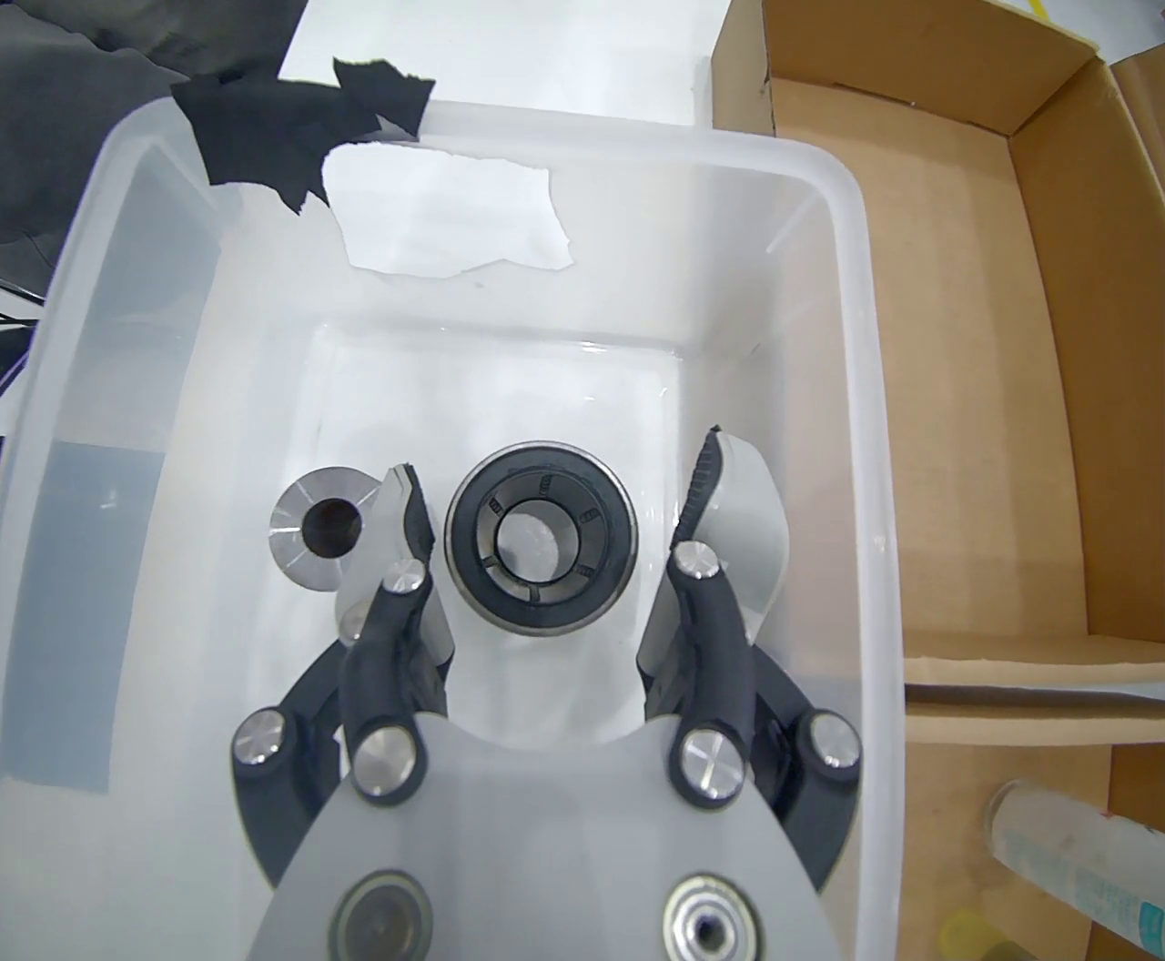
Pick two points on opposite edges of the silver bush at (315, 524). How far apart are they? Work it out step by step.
Real span: about 3.7 cm
Edge pixels: (292, 581), (339, 466)
Span in the image = sqrt((339 - 292)^2 + (581 - 466)^2) = 124 px
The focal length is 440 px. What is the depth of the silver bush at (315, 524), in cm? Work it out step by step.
Distance = focal length * real span / span in the image = 440 * 3.7 / 124 = 13.1 cm
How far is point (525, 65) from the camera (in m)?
0.235
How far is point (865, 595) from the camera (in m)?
0.092
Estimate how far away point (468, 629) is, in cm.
17.6
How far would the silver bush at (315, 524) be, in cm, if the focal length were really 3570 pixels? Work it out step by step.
Distance = focal length * real span / span in the image = 3570 * 3.7 / 124 = 106.5 cm
